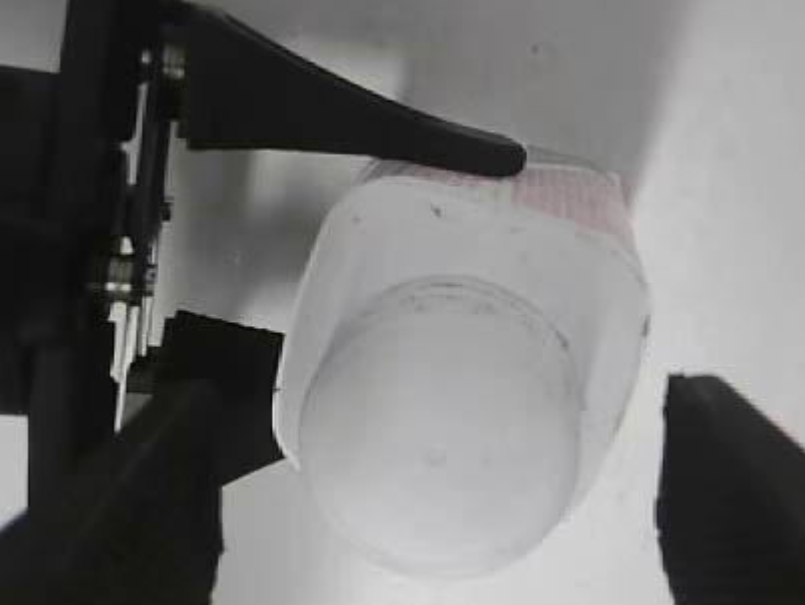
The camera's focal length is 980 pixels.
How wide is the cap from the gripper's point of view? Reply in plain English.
About 3.8 cm, judging by the image.
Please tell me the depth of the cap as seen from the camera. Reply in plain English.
Estimated at 13.2 cm.
